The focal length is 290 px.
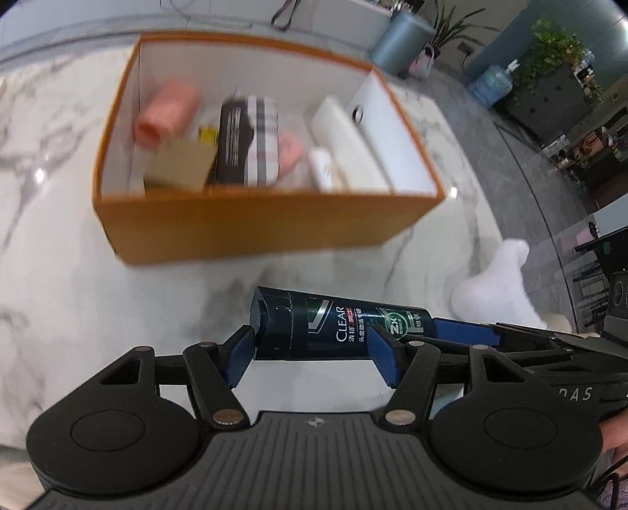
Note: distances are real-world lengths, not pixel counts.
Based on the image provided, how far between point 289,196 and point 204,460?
149 millimetres

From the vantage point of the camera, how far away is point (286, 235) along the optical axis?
0.748 ft

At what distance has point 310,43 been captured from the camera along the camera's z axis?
1.235m

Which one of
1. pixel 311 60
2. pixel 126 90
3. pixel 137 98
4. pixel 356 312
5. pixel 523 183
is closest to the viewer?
pixel 356 312

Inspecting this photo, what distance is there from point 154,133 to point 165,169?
0.079m

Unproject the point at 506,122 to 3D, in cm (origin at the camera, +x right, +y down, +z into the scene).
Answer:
(187.1, -137.4, 219.2)

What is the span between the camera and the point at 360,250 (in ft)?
0.998

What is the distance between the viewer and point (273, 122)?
0.781 feet

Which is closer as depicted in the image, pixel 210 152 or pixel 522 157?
pixel 210 152

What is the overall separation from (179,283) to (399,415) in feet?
0.675

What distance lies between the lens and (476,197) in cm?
45.8

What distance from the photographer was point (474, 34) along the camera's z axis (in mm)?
1515

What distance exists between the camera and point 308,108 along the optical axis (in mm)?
352

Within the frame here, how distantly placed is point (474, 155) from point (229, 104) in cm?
164.1

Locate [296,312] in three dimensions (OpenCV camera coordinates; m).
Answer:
(-0.008, 0.023, 0.134)

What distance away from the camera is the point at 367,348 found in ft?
0.477

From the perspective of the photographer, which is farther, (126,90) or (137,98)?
(137,98)

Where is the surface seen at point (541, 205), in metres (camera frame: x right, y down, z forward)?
(1.752, -0.438, 1.750)

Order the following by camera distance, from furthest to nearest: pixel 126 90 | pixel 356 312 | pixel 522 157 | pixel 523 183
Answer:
pixel 522 157 → pixel 523 183 → pixel 126 90 → pixel 356 312

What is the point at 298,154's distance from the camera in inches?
10.74

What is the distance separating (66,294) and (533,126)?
3.607 m

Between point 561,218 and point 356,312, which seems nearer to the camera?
point 356,312

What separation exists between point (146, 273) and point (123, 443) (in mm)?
194
